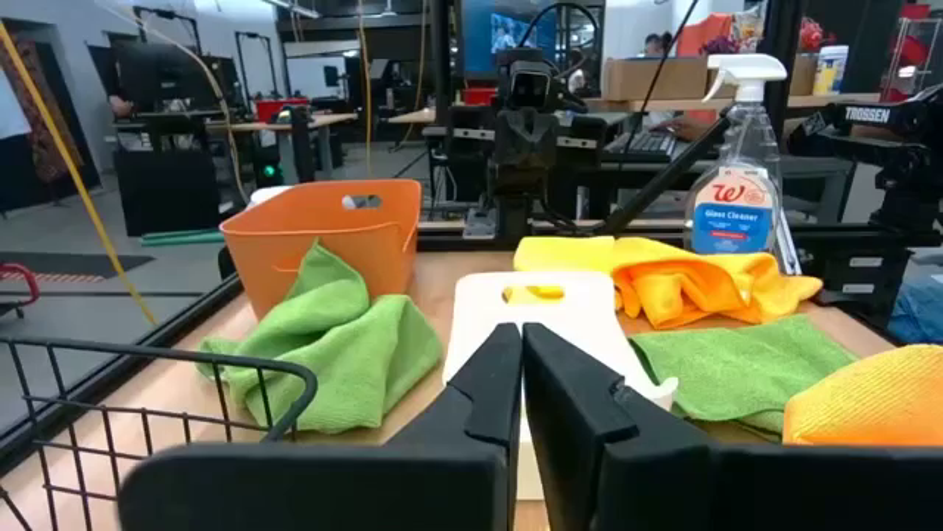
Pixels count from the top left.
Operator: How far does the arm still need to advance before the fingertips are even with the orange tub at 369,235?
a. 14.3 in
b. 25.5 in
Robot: a
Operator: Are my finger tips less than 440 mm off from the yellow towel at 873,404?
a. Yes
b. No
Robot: a
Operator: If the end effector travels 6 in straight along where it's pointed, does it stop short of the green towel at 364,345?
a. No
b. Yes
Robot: b
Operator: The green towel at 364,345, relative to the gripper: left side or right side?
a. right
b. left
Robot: b
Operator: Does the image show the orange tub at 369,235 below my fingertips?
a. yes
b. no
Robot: b
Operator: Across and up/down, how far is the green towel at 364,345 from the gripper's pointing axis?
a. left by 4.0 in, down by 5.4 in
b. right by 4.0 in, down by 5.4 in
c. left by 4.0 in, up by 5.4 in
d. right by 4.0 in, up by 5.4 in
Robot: a
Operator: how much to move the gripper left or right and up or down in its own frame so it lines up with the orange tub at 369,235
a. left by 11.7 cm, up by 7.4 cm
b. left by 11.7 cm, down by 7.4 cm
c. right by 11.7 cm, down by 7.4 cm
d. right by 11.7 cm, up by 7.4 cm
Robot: b
